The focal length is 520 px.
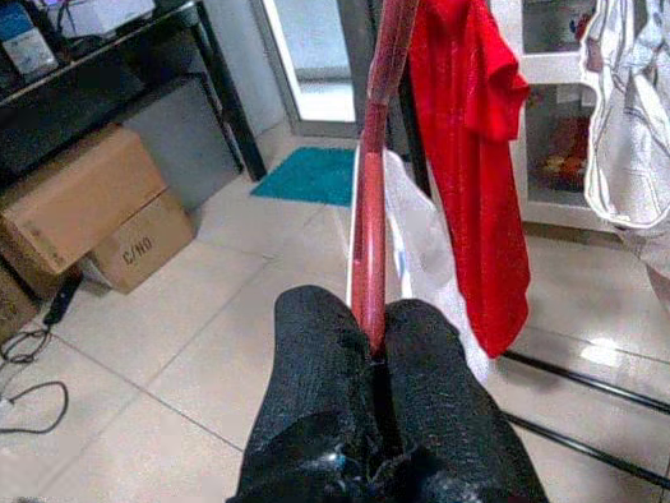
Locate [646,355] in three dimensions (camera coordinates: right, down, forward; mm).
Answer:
(611, 205, 1013)

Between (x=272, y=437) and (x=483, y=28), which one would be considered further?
(x=483, y=28)

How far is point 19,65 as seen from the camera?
1.393 metres

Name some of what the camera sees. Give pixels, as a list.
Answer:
- brown cardboard box (139,240)

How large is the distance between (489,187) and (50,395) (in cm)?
136.1

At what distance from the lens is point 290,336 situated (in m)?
0.080

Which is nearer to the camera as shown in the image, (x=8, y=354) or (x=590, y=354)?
(x=590, y=354)

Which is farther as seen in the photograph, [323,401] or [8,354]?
[8,354]

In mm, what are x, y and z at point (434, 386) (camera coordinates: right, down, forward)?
(14, 19, 70)

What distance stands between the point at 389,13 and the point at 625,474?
99.4cm

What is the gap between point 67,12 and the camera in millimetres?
1506

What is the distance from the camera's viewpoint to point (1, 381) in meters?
1.548

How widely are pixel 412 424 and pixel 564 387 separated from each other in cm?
106.8

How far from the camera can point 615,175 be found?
614mm

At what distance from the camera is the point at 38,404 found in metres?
1.420

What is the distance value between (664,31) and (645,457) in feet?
2.273

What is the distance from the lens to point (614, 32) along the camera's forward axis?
1.930 feet

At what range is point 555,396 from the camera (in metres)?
0.998
